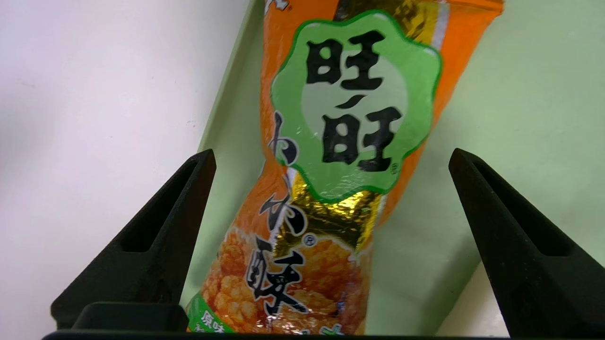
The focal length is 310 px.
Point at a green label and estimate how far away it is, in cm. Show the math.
Pixel: (353, 86)
Endpoints: (301, 174), (399, 27)
Apparent size = sqrt((399 - 301)^2 + (174 - 27)^2) = 177 px
Physical size ≈ 6.8 cm
Depth = focal length * physical size / apparent size = 310 * 6.8 / 177 = 11.9 cm
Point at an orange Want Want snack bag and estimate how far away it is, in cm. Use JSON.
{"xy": [366, 57], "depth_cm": 11.6}
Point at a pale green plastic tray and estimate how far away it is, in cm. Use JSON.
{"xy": [523, 116], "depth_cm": 14.5}
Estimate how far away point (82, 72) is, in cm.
20.0
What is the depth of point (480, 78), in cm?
14.7
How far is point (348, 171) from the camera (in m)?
0.11
